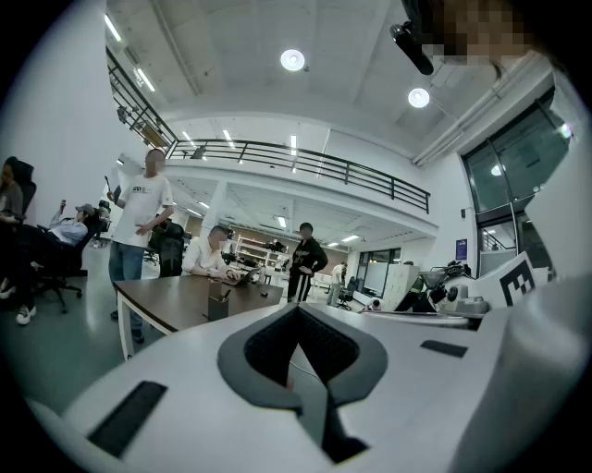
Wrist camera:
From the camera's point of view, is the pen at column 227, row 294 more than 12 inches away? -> yes
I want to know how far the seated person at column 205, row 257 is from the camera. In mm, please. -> About 1277 millimetres.
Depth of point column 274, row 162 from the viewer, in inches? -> Approximately 124.8 inches.
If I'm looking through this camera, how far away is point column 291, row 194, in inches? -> Somewhere near 109.6 inches.
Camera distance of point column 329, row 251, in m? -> Around 6.069 metres.
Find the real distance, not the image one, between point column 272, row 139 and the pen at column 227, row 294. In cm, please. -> Best guess: 564.5 centimetres.
